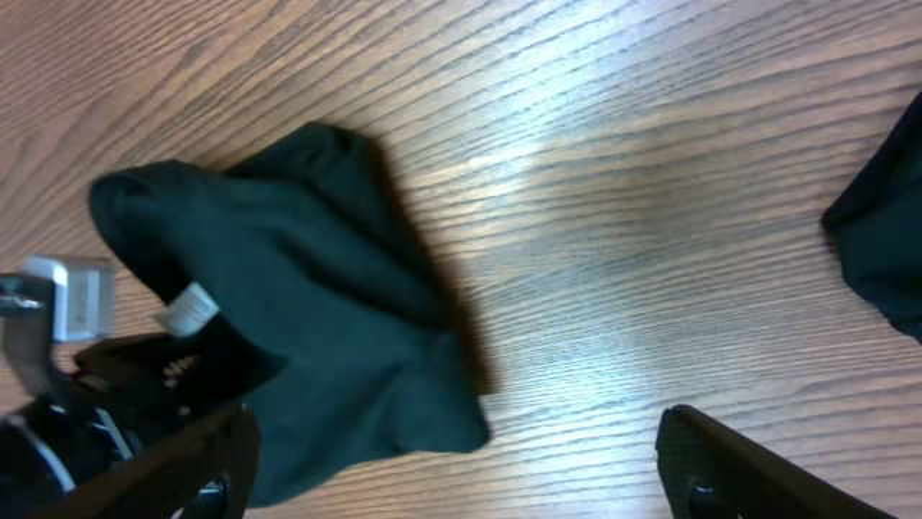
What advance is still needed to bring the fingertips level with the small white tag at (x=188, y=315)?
6.5 inches
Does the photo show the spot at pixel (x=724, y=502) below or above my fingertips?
below
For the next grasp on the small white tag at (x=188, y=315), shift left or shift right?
left
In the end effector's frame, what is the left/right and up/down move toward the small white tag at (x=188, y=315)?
left: 6.4 inches, then down: 3.0 inches
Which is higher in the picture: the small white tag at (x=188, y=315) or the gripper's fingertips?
the small white tag at (x=188, y=315)
